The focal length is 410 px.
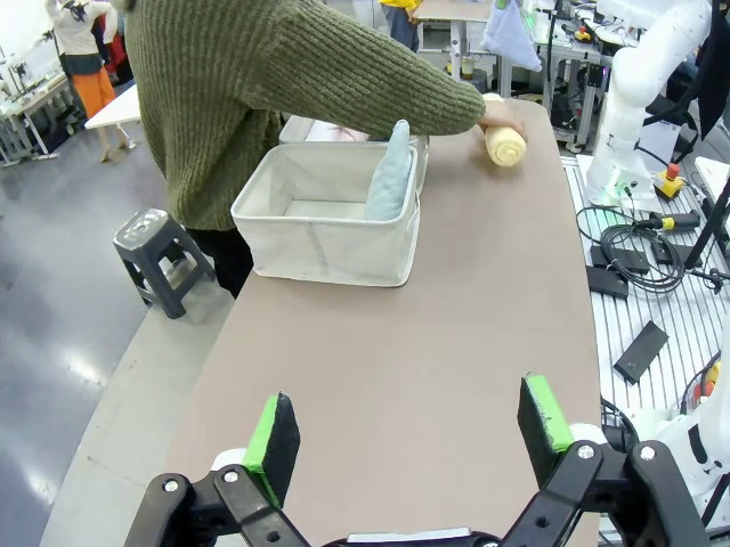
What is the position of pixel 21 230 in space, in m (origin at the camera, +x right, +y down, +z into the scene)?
(-2.909, -0.406, 2.647)

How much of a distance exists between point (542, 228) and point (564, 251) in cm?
6.7

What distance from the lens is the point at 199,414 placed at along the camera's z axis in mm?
558

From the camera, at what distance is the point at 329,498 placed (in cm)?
46.8

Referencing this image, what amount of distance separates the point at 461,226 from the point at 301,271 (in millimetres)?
307

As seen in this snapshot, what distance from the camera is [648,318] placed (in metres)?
0.734

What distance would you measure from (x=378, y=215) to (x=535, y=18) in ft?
9.027

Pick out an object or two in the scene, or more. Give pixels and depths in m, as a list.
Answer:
- yellow roll (507, 145): 0.794 m
- grey stool (159, 255): 1.677 m
- teal cone (390, 173): 0.645 m

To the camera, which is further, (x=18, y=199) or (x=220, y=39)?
(x=18, y=199)

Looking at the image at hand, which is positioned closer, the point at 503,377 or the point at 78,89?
the point at 503,377

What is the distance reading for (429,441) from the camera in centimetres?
50.5

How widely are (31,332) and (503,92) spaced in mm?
3258

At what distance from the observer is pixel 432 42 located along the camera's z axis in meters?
3.753

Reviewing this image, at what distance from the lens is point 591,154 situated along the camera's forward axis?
239.1 cm

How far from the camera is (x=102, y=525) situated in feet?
3.807

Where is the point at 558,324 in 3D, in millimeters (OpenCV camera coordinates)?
(305, 72, 596)

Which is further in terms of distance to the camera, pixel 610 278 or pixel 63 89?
pixel 63 89

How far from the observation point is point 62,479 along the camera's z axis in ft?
4.288
